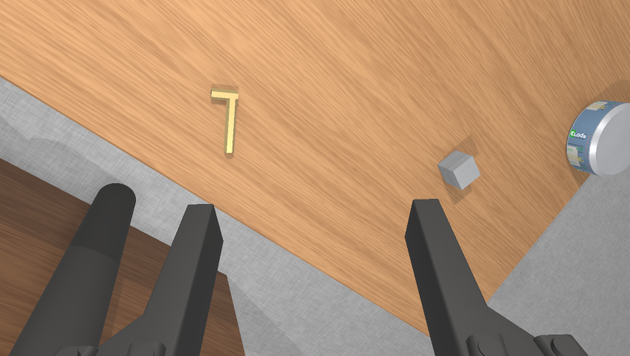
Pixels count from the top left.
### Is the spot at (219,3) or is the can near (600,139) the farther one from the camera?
the can near (600,139)

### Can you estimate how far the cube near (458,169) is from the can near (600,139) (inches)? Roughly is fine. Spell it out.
seven inches

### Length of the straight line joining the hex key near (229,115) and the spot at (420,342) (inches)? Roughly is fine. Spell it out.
fifty-eight inches

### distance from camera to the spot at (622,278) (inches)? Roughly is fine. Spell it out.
seventy-three inches

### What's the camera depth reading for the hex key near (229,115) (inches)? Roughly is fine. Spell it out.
twelve inches

